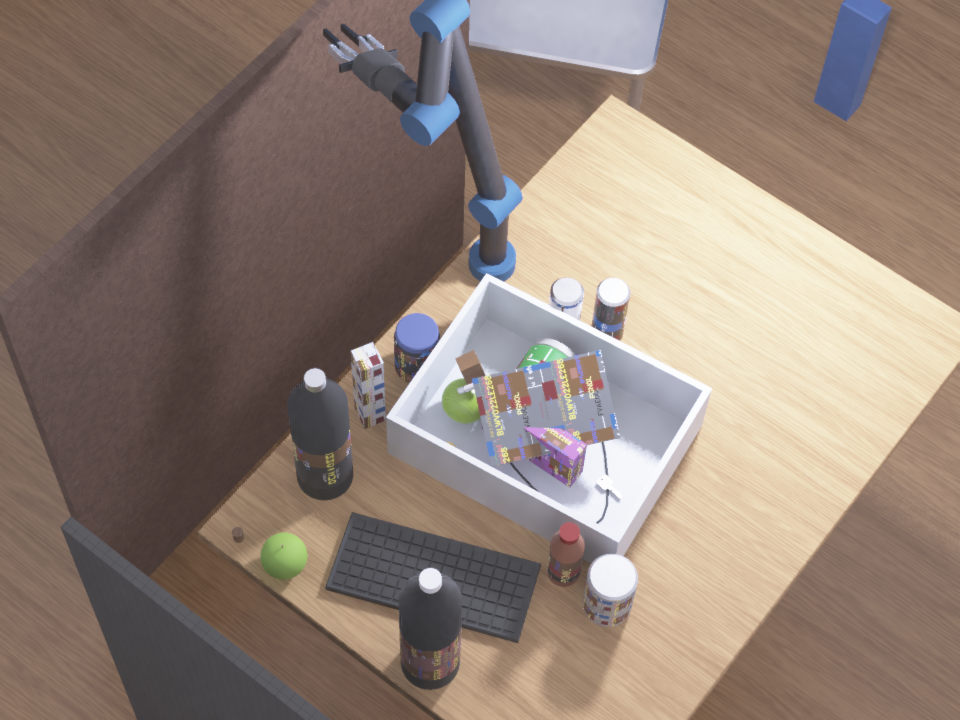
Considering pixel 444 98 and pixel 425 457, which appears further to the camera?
pixel 425 457

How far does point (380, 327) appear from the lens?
4.049 meters

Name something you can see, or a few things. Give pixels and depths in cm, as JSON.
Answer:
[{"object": "keyboard", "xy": [408, 551], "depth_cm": 292.3}, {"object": "box", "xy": [368, 385], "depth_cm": 292.4}]

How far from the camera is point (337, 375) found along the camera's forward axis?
13.129ft

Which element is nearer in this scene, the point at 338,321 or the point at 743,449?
the point at 743,449

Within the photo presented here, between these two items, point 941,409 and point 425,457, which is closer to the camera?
point 425,457

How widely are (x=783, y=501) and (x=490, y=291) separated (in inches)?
22.24

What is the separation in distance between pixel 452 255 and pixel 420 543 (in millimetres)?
1333

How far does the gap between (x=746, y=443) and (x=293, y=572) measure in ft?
2.434

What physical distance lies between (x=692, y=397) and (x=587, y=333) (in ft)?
0.625

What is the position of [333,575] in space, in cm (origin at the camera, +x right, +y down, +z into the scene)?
(-22.0, 32.4, 290.1)

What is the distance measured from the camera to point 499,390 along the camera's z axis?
293.6cm

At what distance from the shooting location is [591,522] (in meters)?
2.837

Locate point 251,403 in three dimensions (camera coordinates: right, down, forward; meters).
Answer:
(-0.439, 0.084, 3.707)

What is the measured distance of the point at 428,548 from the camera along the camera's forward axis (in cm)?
292.6

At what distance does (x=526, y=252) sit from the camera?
3.210 m

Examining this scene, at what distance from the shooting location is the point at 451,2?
2726 mm

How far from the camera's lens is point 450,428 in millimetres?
3040
